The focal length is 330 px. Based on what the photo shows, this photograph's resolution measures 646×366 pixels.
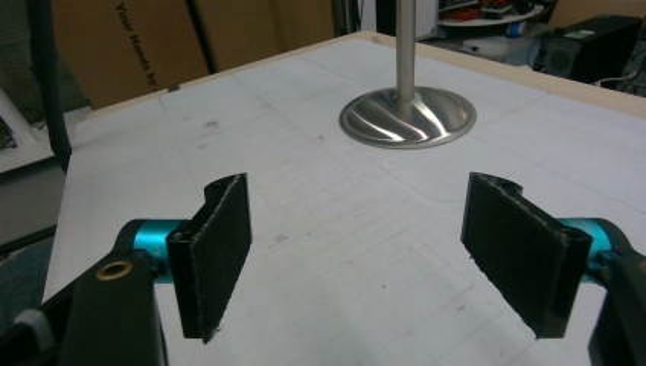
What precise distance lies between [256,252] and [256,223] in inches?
1.20

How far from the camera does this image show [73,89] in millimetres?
2142

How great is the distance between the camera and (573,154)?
275mm

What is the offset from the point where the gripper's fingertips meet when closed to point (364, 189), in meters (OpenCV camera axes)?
(0.026, 0.000, 0.165)

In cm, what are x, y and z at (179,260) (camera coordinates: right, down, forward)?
(-2.9, 1.6, 6.7)

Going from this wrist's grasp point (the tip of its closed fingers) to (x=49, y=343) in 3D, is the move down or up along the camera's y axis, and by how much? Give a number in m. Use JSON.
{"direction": "down", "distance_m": 0.024}

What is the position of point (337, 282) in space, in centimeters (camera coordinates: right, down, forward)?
(0.9, 6.3, 20.8)

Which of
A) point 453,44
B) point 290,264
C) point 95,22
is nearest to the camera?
point 290,264

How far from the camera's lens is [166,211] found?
292mm

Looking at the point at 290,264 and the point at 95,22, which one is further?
the point at 95,22

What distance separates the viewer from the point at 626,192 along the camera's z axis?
0.768 feet

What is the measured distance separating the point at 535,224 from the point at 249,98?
0.452 m

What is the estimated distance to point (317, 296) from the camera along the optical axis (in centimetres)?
20.2

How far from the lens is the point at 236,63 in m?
1.876

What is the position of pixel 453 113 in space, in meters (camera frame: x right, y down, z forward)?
(0.136, -0.071, 0.344)

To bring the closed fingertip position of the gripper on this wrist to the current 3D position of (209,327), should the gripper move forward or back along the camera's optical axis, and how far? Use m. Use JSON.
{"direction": "back", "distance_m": 0.039}

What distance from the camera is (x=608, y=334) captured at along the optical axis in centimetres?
6.1

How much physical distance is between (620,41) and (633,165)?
1.581 m

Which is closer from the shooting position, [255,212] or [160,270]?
[160,270]

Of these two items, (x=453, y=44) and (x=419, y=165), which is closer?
(x=419, y=165)

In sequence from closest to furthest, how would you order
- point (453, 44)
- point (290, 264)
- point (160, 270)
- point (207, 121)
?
point (160, 270) < point (290, 264) < point (207, 121) < point (453, 44)

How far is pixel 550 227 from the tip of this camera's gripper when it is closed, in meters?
0.059

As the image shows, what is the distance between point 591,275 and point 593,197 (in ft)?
0.710

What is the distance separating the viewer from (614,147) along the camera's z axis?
0.276m

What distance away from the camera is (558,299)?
0.067m

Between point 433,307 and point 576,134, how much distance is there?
0.759 ft

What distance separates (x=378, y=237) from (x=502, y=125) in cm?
19.1
